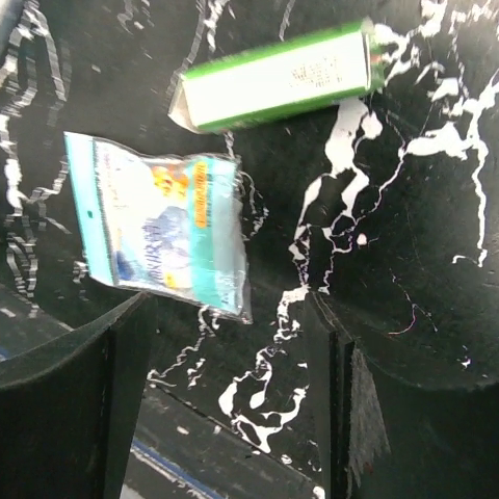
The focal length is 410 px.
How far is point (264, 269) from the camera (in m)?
0.185
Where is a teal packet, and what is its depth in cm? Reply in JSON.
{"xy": [159, 217], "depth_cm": 17.9}
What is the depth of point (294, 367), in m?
0.201
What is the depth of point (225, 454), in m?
0.254
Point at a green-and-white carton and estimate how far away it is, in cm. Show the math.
Position in the image: (305, 73)
Endpoints: (265, 47), (283, 116)
Apparent size = sqrt((283 - 265)^2 + (116 - 47)^2) = 71 px
True size: about 2.0 cm
Distance from the camera = focal length * true size / apparent size = 410 * 2.0 / 71 = 11.5 cm
